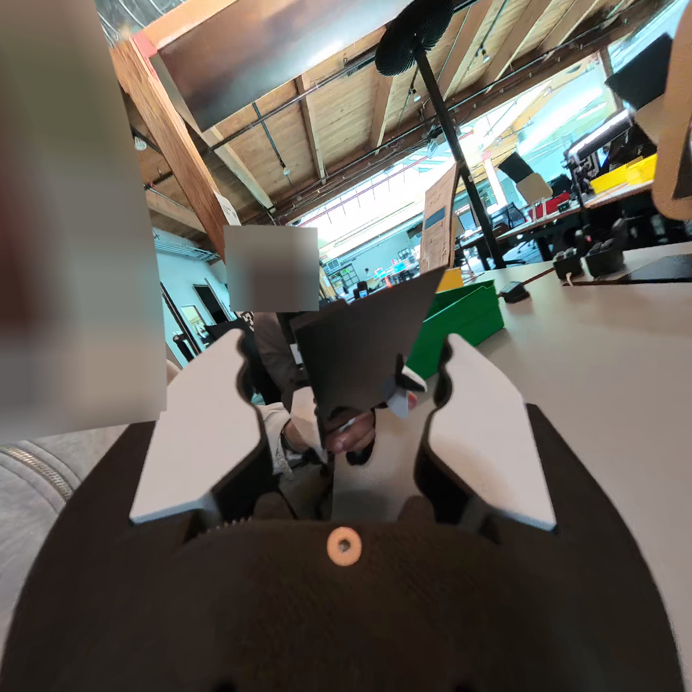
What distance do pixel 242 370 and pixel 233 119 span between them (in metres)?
4.67

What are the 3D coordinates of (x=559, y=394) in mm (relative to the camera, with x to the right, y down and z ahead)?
(247, 56, 336)

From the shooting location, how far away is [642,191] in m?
1.60

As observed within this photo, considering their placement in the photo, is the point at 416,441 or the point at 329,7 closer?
the point at 416,441

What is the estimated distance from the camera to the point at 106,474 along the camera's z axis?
6.5cm

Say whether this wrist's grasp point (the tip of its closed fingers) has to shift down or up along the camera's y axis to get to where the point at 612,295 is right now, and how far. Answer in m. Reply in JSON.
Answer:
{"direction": "up", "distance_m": 0.080}

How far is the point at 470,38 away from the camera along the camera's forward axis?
396.3cm

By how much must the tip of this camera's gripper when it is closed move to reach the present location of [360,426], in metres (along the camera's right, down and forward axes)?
(0.016, 0.092, 0.161)

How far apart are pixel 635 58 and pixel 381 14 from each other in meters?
1.50

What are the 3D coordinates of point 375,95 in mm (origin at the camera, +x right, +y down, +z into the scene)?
(469, -3945, 4575)

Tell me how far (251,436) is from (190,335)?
89.8 cm

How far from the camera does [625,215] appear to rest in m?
1.72

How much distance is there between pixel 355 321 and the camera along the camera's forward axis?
14.4cm

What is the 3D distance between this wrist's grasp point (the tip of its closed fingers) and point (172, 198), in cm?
566.3

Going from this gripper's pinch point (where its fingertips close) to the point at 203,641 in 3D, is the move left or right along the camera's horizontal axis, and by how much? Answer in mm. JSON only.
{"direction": "left", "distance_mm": 19}

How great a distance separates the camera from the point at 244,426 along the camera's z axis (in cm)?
7.8

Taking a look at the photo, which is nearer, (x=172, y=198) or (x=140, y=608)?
(x=140, y=608)

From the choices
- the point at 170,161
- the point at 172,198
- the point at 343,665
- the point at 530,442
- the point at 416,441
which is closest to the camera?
the point at 343,665

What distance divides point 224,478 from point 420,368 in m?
0.51

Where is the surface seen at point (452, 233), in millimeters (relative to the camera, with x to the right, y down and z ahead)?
(452, -481, 1237)

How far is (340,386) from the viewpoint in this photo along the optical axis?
19.1 centimetres

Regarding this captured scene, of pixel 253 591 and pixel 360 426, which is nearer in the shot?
pixel 253 591

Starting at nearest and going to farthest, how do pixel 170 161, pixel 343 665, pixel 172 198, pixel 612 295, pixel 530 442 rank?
pixel 343 665 < pixel 530 442 < pixel 612 295 < pixel 170 161 < pixel 172 198

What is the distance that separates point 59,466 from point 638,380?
1.731 ft

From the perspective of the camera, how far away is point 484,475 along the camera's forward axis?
6.7cm

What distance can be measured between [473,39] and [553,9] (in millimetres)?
2155

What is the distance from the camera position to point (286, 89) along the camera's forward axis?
3.55m
